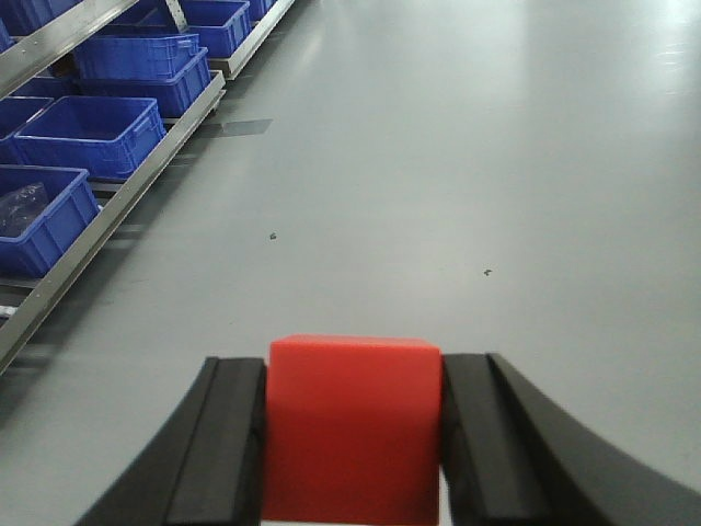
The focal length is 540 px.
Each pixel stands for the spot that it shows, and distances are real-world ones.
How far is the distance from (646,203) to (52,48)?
1.795m

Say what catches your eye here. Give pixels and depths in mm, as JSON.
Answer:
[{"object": "red cube", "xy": [353, 427], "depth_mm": 109}]

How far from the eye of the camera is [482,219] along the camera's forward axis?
5.406 feet

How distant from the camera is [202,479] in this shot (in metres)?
0.085

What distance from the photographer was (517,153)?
185.1 cm

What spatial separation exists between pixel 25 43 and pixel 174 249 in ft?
2.517

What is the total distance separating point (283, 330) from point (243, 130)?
131.6 cm

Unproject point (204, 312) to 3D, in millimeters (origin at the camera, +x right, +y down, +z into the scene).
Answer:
(-446, 207, 1652)

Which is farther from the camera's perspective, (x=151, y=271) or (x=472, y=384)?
(x=151, y=271)

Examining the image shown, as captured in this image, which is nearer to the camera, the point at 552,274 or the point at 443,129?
the point at 552,274

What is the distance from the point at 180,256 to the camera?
1900 mm

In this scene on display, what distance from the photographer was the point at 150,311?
1720 mm

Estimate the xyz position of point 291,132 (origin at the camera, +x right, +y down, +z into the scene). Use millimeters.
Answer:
(-259, -498, 2382)

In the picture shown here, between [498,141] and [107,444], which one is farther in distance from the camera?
[498,141]

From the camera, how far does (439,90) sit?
7.628ft

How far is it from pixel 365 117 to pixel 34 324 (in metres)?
1.445

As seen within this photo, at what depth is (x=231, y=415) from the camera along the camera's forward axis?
0.101 m

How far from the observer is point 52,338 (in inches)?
68.86
